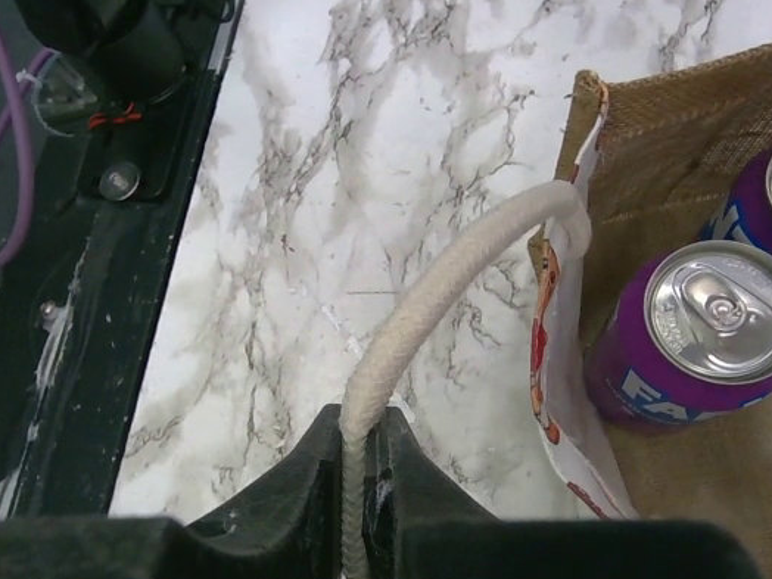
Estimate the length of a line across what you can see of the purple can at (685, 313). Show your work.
Real size ≈ 6.0 cm
Edge pixels: (668, 257), (718, 415)
Size in pixels = √((718 - 668)² + (415 - 257)²) = 166 px
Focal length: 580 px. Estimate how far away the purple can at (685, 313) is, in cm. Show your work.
Distance = focal length × real size / size in pixels = 580 × 6.0 / 166 = 21.0 cm
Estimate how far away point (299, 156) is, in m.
0.389
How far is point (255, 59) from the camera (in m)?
0.419
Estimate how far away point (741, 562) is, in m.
0.034
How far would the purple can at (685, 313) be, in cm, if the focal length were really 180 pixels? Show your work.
Distance = focal length × real size / size in pixels = 180 × 6.0 / 166 = 6.5 cm
